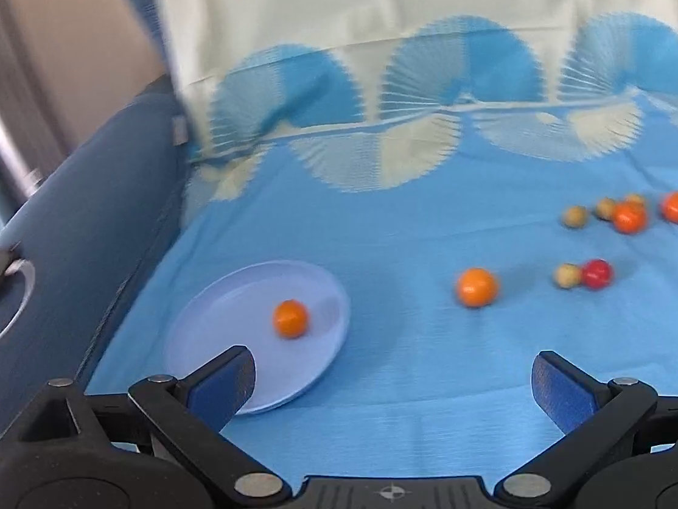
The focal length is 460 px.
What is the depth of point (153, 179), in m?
0.605
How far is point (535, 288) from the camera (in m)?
0.431
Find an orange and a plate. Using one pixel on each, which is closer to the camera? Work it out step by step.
Orange: pixel (288, 315), depth ≈ 41.6 cm
Plate: pixel (231, 312), depth ≈ 46.7 cm
Comparison: 41.6 < 46.7
Closer to the camera: orange
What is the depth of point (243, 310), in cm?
46.6
